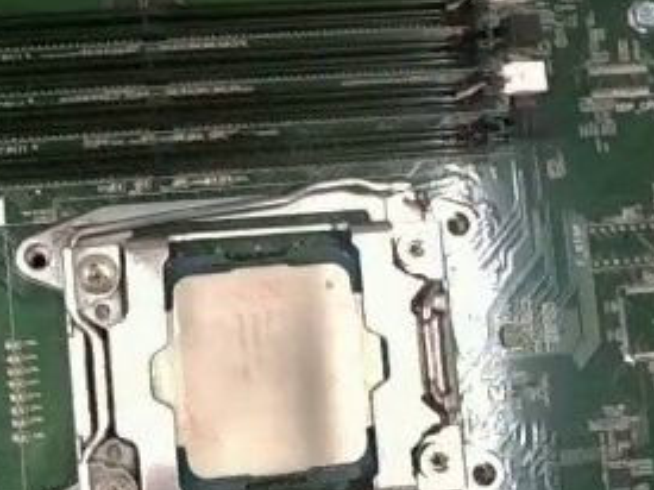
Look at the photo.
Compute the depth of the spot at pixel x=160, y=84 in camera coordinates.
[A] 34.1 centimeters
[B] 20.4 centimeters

B

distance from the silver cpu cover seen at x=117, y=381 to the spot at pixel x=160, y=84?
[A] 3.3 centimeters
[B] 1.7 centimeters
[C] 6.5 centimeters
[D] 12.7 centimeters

C

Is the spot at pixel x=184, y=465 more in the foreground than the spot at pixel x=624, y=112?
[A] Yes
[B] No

A

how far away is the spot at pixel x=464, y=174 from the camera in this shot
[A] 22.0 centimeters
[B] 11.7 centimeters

A

